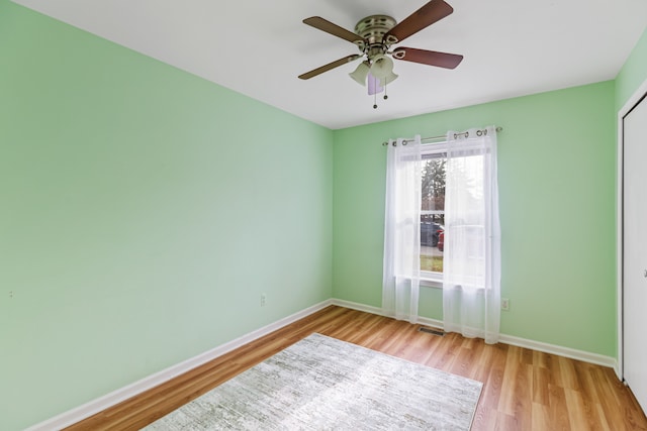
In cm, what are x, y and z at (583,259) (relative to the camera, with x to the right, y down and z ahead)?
(240, 41, 268)

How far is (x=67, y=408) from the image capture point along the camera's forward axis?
1.87 meters

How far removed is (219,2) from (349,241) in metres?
3.12

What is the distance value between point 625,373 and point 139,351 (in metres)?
3.77

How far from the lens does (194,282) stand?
2.58m

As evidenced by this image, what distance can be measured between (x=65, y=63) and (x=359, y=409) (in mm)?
3004

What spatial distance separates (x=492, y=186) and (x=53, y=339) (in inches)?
151

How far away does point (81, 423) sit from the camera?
1886 mm

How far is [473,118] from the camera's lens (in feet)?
10.6

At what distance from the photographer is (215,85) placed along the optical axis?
2.73 metres

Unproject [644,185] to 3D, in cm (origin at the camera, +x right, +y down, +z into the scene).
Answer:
(213, -20, 194)

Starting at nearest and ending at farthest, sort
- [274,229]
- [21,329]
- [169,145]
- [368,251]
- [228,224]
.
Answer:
[21,329]
[169,145]
[228,224]
[274,229]
[368,251]

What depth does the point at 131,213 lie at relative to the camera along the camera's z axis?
2.18 metres

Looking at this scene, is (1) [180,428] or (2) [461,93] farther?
(2) [461,93]

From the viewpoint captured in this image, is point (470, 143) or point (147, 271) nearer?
point (147, 271)

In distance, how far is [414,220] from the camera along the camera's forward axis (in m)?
3.57

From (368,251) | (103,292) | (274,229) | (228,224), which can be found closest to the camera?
(103,292)

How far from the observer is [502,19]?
1.78 metres

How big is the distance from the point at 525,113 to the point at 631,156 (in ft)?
3.27

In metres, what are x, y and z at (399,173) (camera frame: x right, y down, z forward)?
(0.96, -0.53, 3.66)

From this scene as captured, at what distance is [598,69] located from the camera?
2377 millimetres

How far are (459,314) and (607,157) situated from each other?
6.69 ft

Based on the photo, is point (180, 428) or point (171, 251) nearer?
point (180, 428)
